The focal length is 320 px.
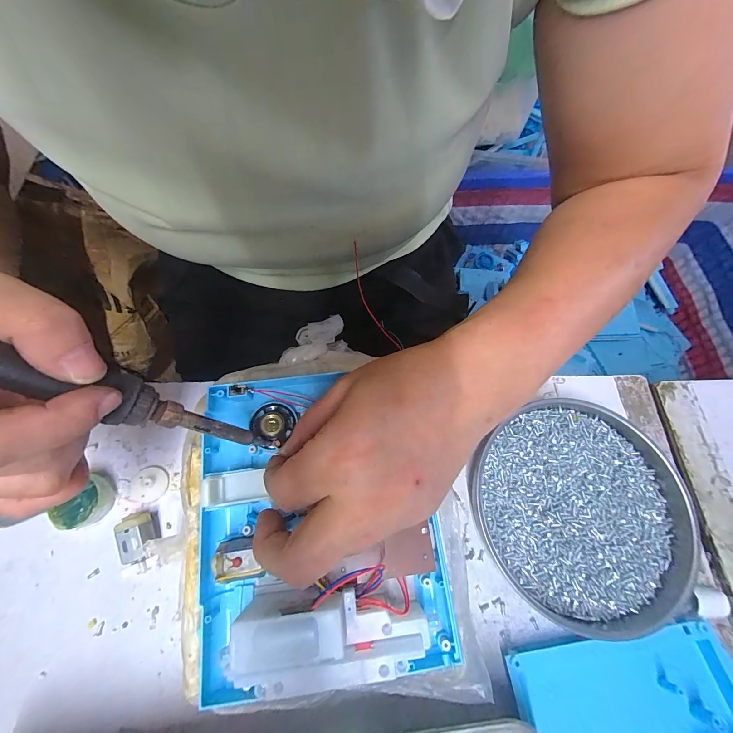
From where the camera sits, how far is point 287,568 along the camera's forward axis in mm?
137

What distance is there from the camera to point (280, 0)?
0.127m

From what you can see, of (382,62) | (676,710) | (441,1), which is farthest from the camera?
(676,710)

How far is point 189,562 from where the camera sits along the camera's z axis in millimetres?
178

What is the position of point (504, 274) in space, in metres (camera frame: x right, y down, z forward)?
(0.361, -0.241, 0.848)

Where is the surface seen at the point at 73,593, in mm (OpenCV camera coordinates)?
(-185, 143, 205)

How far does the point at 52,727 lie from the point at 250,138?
337 mm

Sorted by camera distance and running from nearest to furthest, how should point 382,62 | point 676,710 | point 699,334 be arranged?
point 382,62 < point 676,710 < point 699,334

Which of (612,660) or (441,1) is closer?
(441,1)

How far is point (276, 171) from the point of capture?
16.8cm

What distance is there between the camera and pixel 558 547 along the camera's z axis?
21.4 centimetres

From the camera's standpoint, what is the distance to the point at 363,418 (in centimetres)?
13.8

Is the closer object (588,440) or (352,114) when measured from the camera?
(352,114)

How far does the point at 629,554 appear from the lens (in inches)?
8.30

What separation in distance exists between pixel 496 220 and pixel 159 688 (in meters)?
0.956

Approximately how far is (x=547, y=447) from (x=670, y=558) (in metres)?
0.095

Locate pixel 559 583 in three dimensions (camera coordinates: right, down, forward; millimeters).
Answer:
(122, 137, 204)

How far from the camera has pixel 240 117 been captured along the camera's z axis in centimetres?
15.0

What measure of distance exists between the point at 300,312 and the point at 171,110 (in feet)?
0.774

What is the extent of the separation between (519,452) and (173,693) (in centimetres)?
26.1

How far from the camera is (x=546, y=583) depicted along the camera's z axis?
20.4cm

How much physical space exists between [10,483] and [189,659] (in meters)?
0.121

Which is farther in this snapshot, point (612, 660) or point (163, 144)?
point (612, 660)
